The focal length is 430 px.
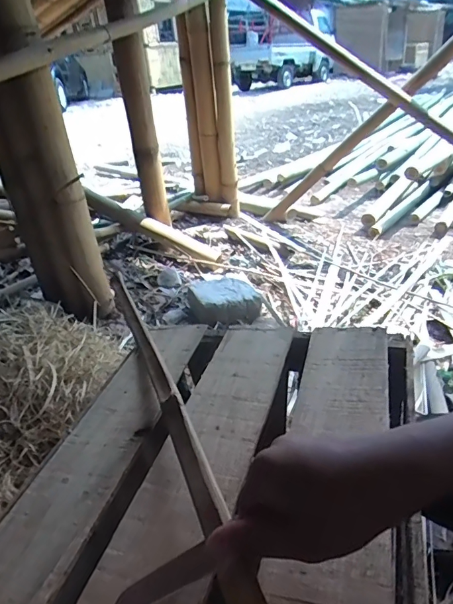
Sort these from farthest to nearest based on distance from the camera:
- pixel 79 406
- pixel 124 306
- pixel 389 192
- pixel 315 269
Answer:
pixel 389 192 → pixel 315 269 → pixel 79 406 → pixel 124 306

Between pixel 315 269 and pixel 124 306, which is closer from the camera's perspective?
pixel 124 306

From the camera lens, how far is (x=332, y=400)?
460 millimetres

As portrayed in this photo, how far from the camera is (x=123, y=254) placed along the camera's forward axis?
180.7 cm

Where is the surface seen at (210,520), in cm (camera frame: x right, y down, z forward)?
(-1.1, 16.2, 32.0)

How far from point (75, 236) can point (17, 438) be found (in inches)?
24.39

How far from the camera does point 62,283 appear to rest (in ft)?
4.62

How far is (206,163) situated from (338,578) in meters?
2.00

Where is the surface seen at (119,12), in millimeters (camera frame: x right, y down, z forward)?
(-359, -970, 1455)

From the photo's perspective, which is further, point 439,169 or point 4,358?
point 439,169

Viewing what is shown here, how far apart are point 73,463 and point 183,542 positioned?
0.16 metres

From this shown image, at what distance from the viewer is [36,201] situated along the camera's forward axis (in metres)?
1.27

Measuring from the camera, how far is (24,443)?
862 millimetres

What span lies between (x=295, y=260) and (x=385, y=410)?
1.34 metres

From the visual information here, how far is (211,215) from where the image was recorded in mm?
2153

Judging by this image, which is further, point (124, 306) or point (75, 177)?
point (75, 177)

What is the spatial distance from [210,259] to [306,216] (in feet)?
2.42

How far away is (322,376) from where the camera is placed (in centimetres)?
49.3

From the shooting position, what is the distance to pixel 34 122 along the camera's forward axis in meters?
1.12

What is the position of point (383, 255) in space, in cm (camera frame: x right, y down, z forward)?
(64.2, -19.1, 177.8)

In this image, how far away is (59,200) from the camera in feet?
4.05

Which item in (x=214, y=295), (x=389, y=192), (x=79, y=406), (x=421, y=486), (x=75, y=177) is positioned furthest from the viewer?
(x=389, y=192)

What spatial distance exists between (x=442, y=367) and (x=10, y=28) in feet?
4.32
